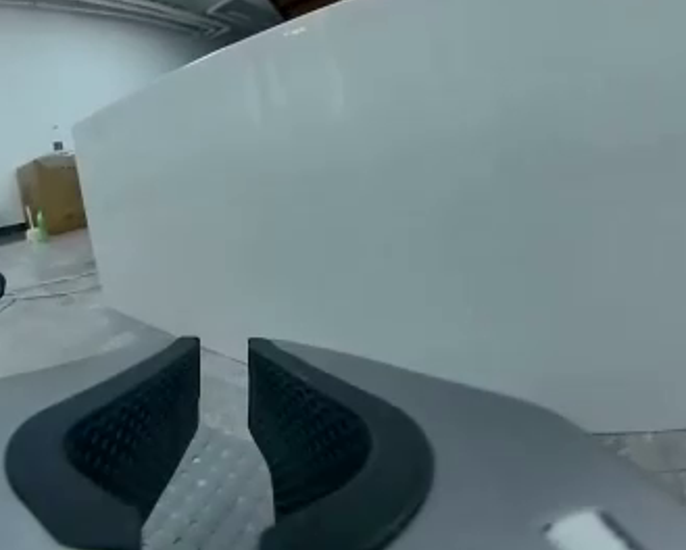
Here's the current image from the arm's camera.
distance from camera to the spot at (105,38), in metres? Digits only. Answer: 2.170
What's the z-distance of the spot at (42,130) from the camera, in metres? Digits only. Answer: 1.872
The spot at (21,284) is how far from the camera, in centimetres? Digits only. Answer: 85.2
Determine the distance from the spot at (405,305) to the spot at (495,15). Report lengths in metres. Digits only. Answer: 0.335
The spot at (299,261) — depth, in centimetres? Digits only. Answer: 45.5
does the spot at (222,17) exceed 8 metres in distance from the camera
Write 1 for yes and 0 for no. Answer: 0
